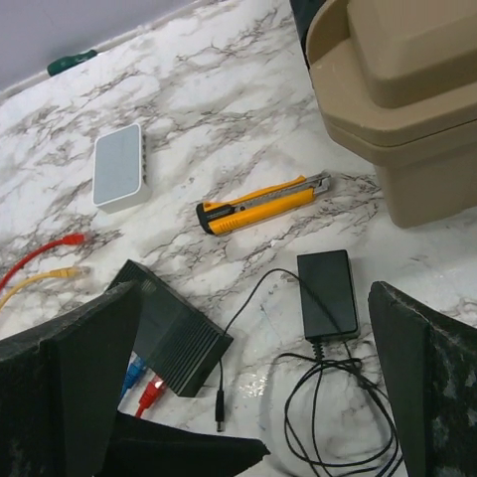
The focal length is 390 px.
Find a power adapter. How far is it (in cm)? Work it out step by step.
Pixel: (323, 272)
Edge pixels: (322, 252), (333, 339)
Apparent span = √((333 − 322)² + (339 − 252)²) = 88 px
Physical span ≈ 7.3 cm
Depth = focal length × physical span ÷ apparent span = 390 × 7.3 ÷ 88 = 32.4 cm
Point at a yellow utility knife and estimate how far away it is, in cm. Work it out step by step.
Pixel: (220, 218)
Edge pixels: (200, 221), (328, 187)
Apparent span = √((328 − 200)² + (221 − 187)²) = 132 px
Physical span ≈ 13.6 cm
Depth = focal length × physical span ÷ apparent span = 390 × 13.6 ÷ 132 = 40.2 cm
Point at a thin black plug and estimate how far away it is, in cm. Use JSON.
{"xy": [220, 406], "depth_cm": 34.6}
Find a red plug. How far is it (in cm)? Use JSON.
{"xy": [156, 388], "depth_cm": 35.9}
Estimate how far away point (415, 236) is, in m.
0.346
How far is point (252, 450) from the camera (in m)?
0.206
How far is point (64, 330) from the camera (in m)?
0.097
